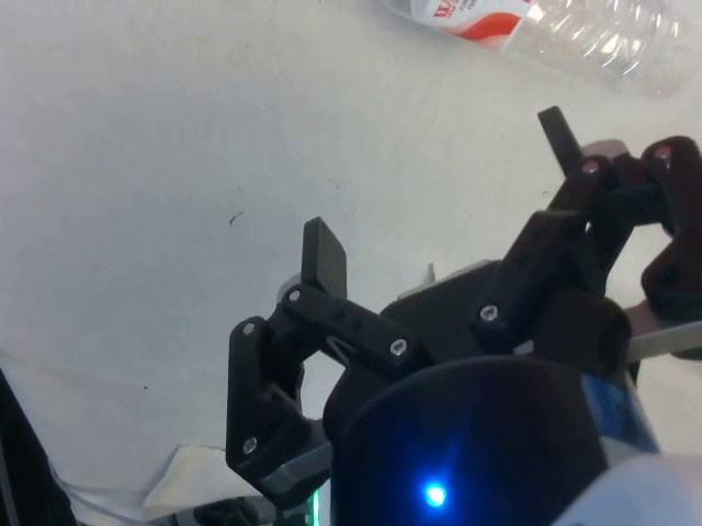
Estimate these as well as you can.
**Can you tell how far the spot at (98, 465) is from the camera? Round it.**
67 cm.

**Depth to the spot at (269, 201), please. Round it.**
48 cm.

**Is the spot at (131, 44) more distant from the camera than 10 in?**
Yes.

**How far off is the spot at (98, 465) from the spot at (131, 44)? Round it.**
44 cm.

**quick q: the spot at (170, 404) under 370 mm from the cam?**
No.

